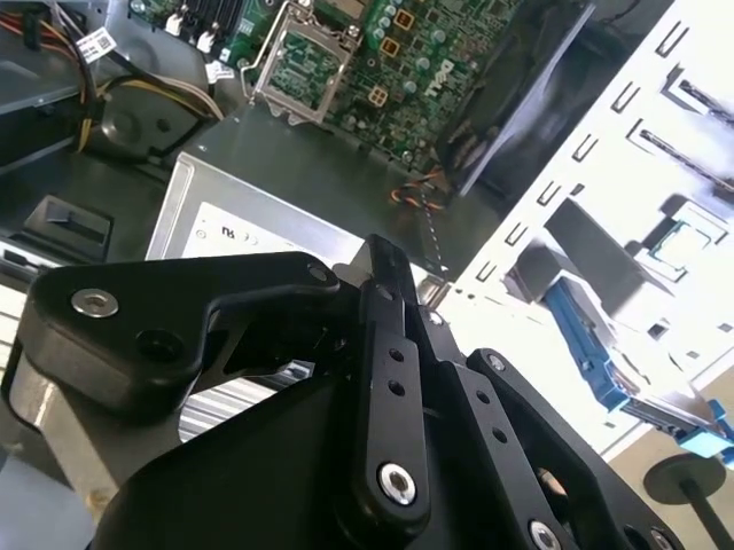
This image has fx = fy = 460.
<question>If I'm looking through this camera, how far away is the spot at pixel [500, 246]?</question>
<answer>about 204 millimeters</answer>
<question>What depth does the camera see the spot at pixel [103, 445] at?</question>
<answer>about 61 millimeters</answer>
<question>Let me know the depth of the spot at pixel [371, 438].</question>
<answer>about 66 millimeters</answer>
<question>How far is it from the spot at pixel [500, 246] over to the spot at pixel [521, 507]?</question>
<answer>about 151 millimeters</answer>
